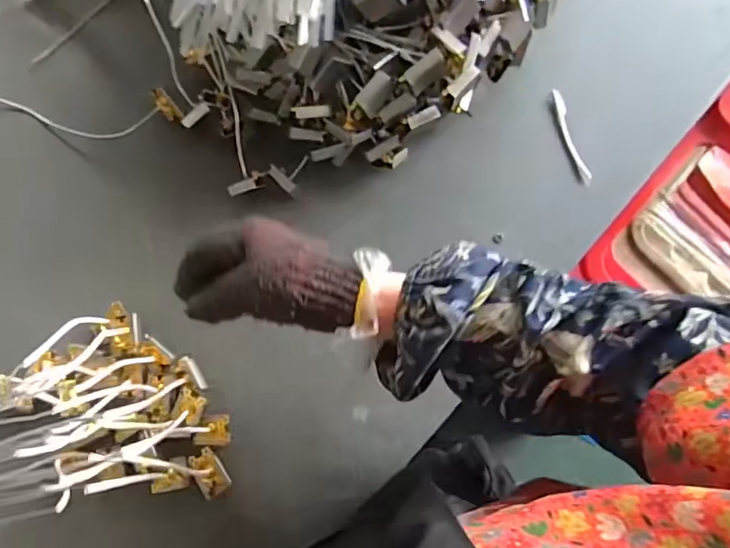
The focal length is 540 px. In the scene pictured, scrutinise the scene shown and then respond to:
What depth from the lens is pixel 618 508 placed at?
8.97 inches

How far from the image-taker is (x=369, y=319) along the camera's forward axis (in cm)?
35.1

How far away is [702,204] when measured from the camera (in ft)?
2.242

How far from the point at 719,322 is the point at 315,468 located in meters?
0.345

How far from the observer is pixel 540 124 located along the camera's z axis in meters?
0.575

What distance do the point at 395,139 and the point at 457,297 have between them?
21.9 centimetres

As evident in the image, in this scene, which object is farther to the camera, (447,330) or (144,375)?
(144,375)

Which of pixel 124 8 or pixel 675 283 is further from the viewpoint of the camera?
pixel 675 283

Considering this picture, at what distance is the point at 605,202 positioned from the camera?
0.562 meters

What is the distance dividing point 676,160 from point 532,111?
20.2cm

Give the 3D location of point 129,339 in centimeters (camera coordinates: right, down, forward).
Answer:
(-21.3, 5.9, 46.7)

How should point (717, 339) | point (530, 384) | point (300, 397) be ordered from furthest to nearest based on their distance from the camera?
1. point (300, 397)
2. point (530, 384)
3. point (717, 339)

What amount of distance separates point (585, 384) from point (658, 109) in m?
0.378

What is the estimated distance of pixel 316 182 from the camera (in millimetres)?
562

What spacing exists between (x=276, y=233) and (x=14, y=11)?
0.434 m

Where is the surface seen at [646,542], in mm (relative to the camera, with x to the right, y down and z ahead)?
(105, 102, 212)

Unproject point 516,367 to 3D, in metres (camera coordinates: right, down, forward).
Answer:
(0.089, 0.057, 0.332)

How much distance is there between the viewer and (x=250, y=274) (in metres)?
0.353

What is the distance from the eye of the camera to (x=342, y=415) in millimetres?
515

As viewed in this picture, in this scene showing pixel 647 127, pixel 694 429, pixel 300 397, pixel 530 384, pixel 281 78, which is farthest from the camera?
pixel 647 127

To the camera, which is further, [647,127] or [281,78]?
[647,127]

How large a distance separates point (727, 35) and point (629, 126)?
0.148 m

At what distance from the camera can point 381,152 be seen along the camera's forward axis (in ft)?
1.655
